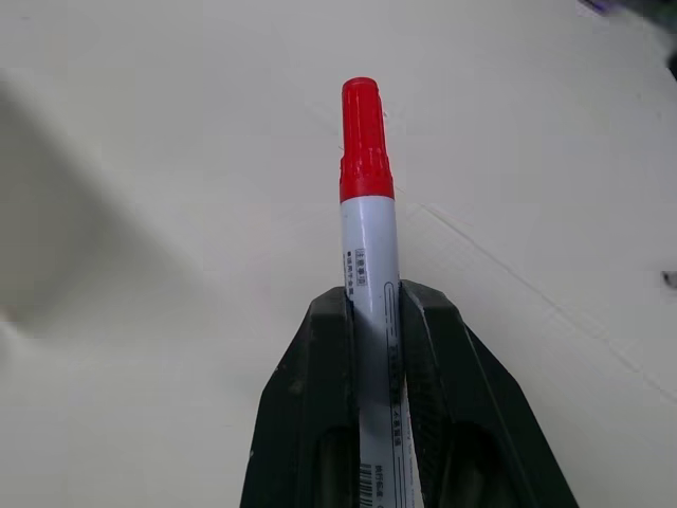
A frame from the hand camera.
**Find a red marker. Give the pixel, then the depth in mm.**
x=365, y=211, 94 millimetres

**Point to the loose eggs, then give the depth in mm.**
I can't find the loose eggs in this picture.

